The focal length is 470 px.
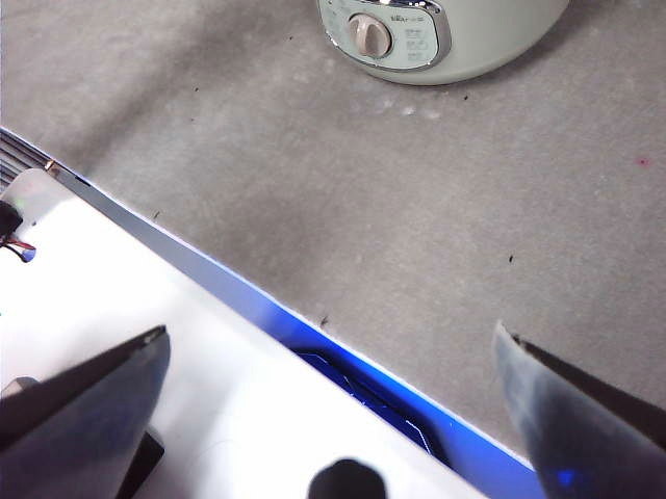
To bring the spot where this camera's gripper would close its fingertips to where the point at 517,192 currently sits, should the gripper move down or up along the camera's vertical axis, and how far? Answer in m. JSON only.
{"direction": "up", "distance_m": 0.072}

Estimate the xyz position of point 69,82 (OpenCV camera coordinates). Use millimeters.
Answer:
(-338, -206, 585)

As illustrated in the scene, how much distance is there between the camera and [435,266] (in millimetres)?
390

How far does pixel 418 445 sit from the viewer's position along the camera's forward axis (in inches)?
13.84

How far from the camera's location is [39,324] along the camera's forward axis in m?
0.463

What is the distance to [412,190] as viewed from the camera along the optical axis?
0.421 metres

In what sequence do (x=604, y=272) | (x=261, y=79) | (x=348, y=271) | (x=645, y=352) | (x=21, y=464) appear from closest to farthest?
(x=21, y=464)
(x=645, y=352)
(x=604, y=272)
(x=348, y=271)
(x=261, y=79)

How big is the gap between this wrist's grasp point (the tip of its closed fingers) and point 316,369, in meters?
0.260

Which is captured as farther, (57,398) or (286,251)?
(286,251)

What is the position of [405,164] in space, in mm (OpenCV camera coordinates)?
(59, -77, 432)

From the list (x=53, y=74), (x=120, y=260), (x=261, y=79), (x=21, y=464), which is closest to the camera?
(x=21, y=464)

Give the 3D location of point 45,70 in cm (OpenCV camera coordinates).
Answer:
(-38.1, -23.0, 60.5)

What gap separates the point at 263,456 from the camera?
36.1cm

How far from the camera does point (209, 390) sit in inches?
15.45

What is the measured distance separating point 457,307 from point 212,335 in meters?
0.211

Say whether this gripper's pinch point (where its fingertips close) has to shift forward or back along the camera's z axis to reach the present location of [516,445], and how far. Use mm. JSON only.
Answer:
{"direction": "forward", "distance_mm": 194}

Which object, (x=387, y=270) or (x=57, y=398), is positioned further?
(x=387, y=270)

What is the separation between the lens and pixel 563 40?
0.436 meters

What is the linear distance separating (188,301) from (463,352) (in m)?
0.247

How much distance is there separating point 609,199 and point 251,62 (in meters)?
0.385

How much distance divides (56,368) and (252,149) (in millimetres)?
279

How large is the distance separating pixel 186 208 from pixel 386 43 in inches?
9.75

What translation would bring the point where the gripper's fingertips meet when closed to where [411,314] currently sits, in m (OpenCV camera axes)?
(0.057, 0.028, 0.246)

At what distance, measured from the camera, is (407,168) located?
430 mm

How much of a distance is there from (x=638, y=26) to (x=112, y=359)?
0.502 m

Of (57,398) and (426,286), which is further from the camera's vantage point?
(426,286)

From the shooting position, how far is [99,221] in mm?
493
